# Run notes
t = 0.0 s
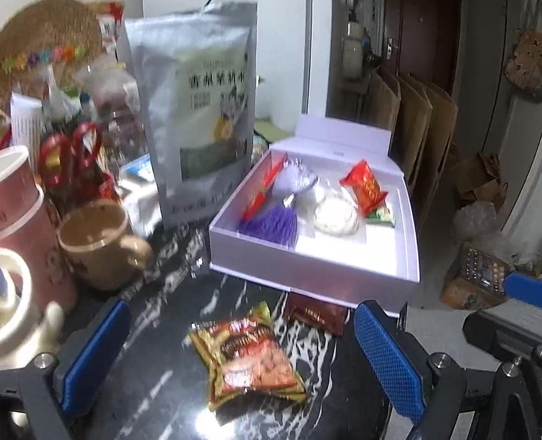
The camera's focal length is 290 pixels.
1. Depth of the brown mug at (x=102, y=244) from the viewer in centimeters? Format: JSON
{"answer_cm": 23.6}
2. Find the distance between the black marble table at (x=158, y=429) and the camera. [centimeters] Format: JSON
{"answer_cm": 17.2}
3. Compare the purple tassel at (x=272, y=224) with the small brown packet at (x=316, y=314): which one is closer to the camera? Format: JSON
{"answer": "small brown packet"}
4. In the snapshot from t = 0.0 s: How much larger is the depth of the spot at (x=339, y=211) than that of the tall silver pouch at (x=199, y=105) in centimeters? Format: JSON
{"answer_cm": 7.8}
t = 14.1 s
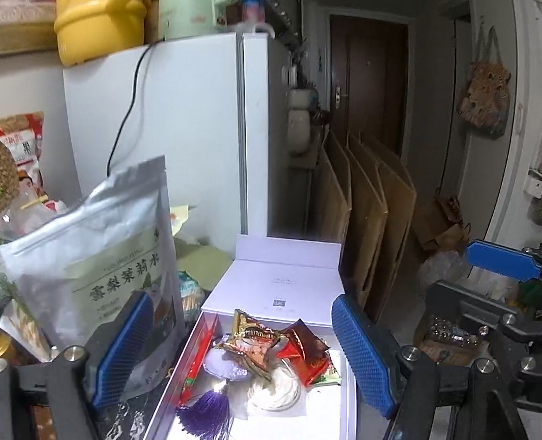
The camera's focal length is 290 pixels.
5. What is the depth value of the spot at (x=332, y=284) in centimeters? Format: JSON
{"answer_cm": 51.1}
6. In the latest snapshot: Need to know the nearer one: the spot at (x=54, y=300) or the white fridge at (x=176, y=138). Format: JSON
{"answer": "spot at (x=54, y=300)"}
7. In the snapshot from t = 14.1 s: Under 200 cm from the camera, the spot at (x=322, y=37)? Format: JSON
{"answer": false}
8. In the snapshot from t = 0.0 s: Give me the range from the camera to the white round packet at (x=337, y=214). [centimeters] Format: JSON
{"answer_cm": 38.3}
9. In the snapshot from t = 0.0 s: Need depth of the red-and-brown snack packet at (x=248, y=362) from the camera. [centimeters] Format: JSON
{"answer_cm": 19.5}
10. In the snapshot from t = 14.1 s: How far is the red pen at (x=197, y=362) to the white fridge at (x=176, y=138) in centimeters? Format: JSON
{"answer_cm": 41.5}
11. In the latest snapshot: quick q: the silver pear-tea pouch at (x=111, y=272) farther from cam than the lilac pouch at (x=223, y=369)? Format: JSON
{"answer": false}
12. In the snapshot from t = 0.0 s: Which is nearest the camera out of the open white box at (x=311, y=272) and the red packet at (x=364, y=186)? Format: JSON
{"answer": "open white box"}
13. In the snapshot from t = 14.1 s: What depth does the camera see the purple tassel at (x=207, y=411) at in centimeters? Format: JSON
{"answer_cm": 27.8}
